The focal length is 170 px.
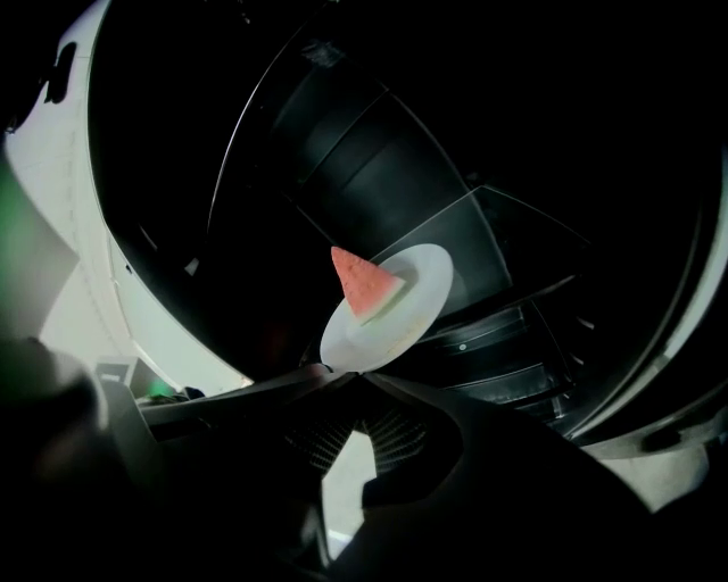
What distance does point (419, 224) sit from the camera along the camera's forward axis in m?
0.279

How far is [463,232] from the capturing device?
264 mm

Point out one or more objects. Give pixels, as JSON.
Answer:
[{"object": "white plate", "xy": [391, 313]}]

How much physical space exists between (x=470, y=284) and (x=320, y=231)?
32.4 cm

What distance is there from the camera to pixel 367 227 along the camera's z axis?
0.307m

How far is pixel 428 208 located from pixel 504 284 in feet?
0.713

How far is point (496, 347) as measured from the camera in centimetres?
39.1

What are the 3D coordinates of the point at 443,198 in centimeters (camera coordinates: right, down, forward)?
(12.8, -14.4, 24.2)

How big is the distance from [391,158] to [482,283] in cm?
28.3

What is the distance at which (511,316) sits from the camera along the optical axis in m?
0.367

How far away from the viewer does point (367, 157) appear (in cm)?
23.4

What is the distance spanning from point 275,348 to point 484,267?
0.374 meters

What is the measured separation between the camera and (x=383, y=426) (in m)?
0.083

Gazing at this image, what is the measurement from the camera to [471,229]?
0.257 metres

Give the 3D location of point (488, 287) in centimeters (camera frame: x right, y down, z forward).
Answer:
(25.3, -0.3, 30.2)
